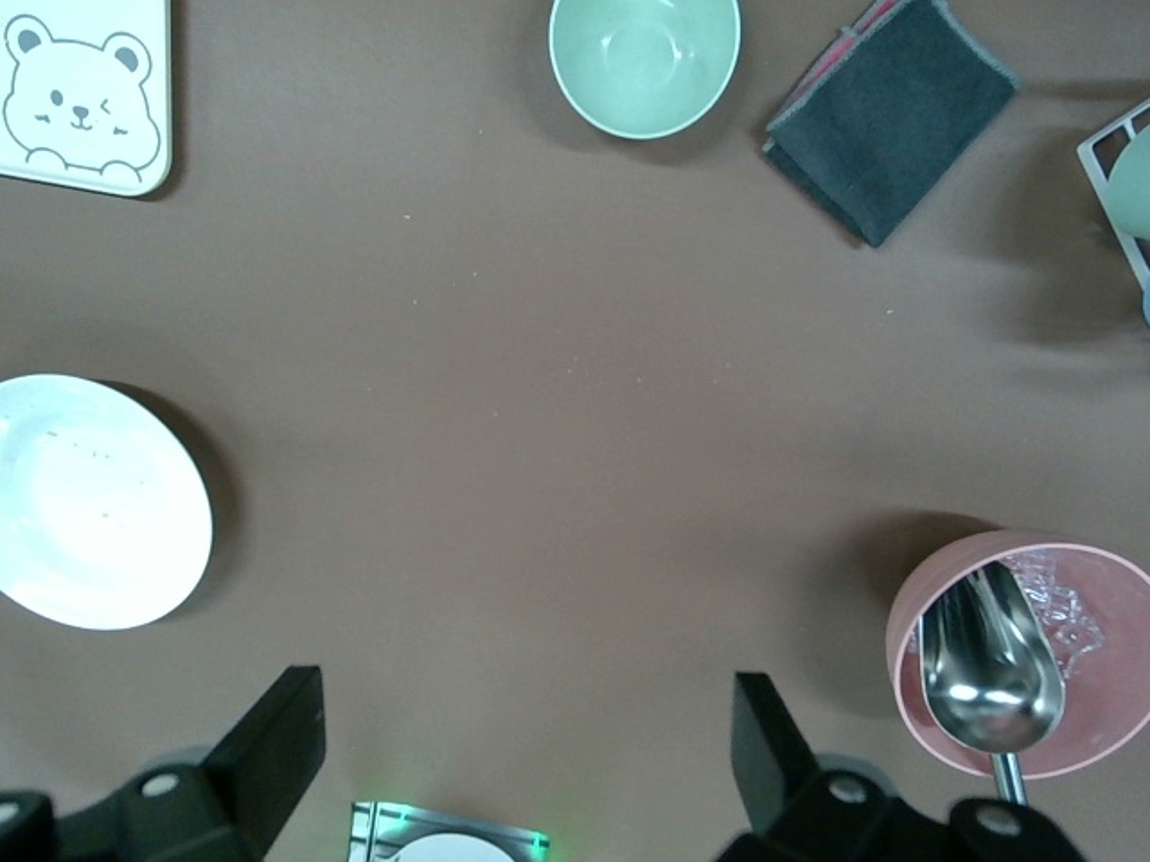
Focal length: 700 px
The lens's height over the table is 54.2 centimeters.
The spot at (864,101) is 1.5 centimeters above the table.
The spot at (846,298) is 0.0 centimeters above the table.
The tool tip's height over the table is 40.2 centimeters.
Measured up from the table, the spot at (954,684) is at 6.5 centimeters.
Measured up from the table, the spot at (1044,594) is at 2.7 centimeters.
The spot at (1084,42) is 0.0 centimeters above the table.
